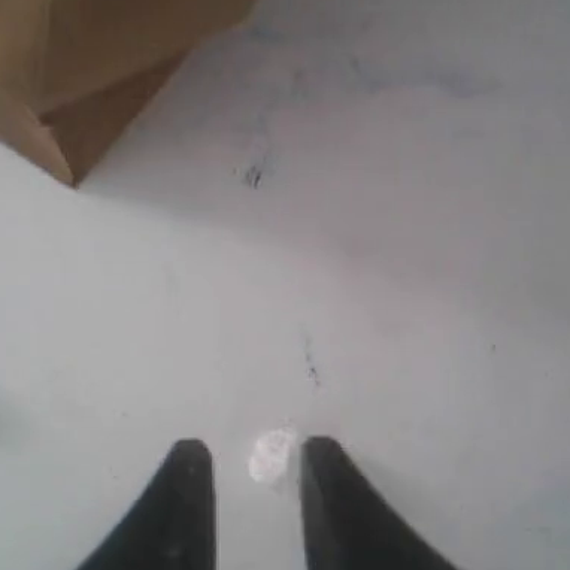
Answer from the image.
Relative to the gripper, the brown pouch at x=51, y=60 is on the left.
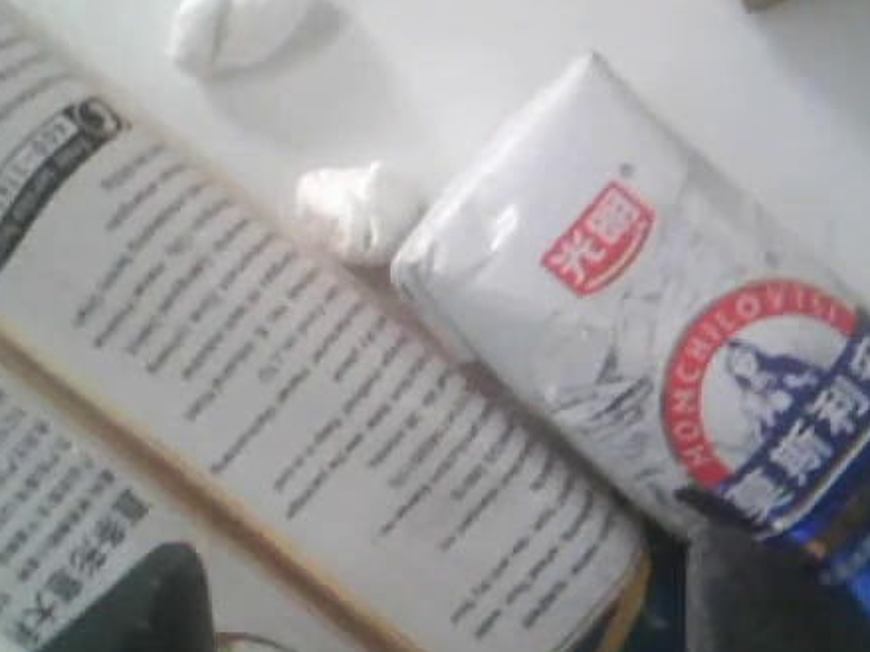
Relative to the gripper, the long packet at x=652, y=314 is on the right.
